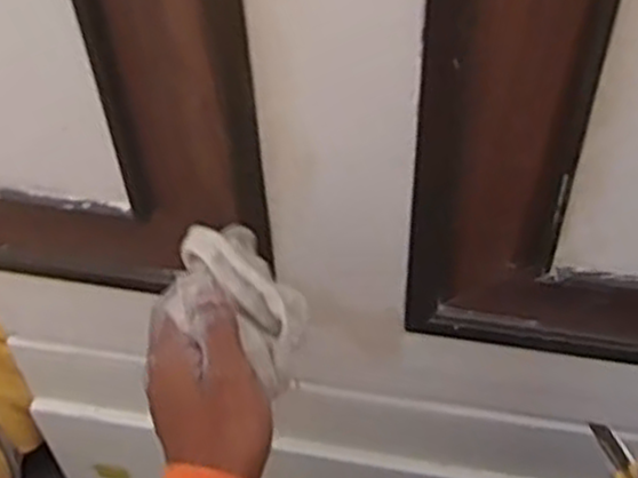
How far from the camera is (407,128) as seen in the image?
524 mm

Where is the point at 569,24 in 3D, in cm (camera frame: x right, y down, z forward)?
(13.4, -11.5, 44.6)

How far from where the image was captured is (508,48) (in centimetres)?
46.6

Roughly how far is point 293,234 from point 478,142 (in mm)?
168

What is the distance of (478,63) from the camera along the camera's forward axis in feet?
1.561

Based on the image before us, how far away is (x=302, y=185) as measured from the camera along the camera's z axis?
1.926ft

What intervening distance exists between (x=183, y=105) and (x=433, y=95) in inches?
6.58

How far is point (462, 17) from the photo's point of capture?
1.495 ft

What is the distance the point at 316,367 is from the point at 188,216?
8.17 inches

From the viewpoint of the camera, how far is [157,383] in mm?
492

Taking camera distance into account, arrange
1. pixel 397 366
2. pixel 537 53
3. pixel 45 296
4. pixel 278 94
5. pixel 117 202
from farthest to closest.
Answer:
pixel 45 296, pixel 397 366, pixel 117 202, pixel 278 94, pixel 537 53

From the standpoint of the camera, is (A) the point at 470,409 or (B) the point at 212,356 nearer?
(B) the point at 212,356

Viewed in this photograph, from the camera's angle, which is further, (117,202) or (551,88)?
(117,202)

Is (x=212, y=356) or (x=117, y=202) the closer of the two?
(x=212, y=356)

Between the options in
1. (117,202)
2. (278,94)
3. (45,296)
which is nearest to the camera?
(278,94)

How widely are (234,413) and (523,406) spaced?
14.68 inches

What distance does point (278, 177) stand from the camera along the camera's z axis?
588mm

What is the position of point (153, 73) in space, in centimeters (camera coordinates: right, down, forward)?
(-10.2, -10.3, 54.3)

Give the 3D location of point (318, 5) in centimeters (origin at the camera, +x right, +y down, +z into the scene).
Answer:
(0.0, -13.0, 47.4)

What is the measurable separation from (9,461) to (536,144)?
67.7cm

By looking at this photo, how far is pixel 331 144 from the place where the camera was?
1.808 feet

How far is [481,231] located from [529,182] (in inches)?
2.51

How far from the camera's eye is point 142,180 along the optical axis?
61.6 cm
